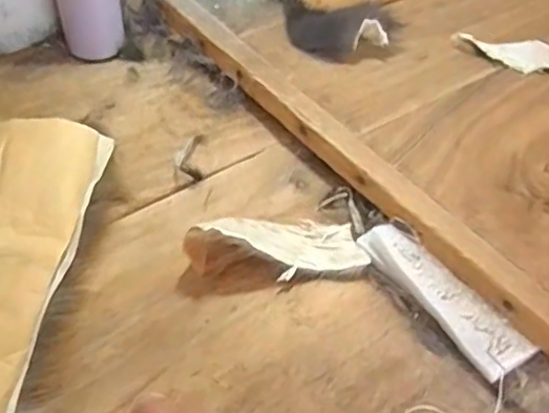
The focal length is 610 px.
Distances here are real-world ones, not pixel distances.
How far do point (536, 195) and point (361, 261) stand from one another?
162 millimetres

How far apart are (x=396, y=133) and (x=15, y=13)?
0.423m

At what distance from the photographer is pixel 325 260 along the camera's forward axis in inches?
19.78

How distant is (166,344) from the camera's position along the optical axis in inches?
17.70

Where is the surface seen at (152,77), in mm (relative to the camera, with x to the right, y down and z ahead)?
(-131, -138, 656)

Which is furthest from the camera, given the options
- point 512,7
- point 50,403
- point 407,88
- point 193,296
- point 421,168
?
point 512,7

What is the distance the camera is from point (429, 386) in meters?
0.443

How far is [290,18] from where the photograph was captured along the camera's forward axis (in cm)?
65.8

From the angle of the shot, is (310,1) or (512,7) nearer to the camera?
(310,1)

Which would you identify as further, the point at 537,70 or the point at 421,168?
the point at 537,70

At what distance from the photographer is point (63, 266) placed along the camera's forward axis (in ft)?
1.577

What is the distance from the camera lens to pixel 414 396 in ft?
1.431

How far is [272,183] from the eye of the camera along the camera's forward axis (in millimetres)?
568

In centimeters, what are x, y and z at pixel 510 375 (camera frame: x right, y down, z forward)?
(17.2, 12.3, 45.0)

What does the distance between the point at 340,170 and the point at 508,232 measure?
15.1 cm

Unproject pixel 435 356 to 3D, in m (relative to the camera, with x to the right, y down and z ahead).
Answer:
(0.120, 0.112, 0.460)

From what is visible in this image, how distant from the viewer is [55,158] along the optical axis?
1.738ft

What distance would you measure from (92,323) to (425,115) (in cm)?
35.7

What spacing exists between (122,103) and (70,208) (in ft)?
0.535

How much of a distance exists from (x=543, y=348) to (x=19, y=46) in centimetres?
60.3

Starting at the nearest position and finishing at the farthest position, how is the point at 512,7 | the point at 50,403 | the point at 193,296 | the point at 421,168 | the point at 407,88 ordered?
the point at 50,403 → the point at 193,296 → the point at 421,168 → the point at 407,88 → the point at 512,7

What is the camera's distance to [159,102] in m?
0.631

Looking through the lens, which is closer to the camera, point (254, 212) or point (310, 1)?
point (254, 212)
